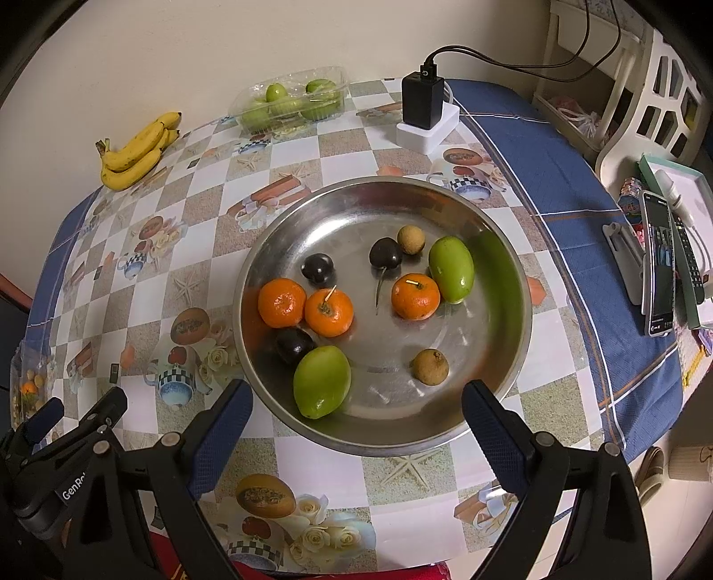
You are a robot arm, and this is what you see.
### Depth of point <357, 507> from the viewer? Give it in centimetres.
Depth: 16.2 centimetres.

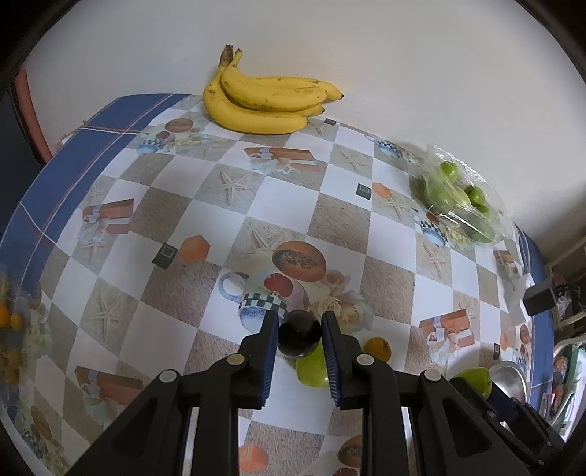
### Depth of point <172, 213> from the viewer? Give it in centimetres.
Depth: 21.2 centimetres.

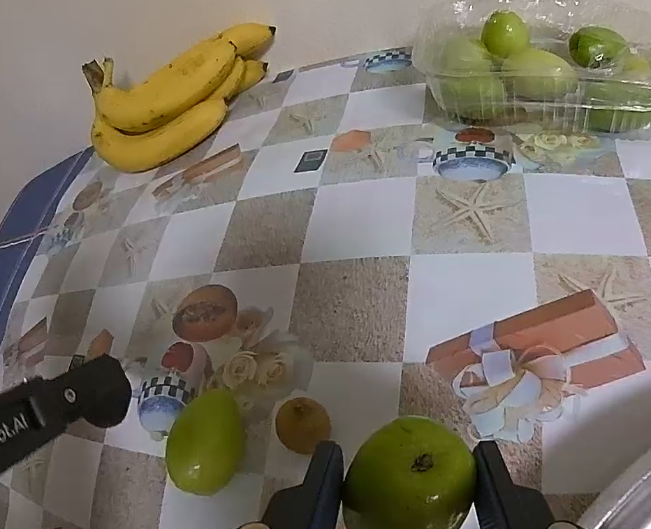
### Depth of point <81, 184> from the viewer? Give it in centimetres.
Depth: 47.4 centimetres.

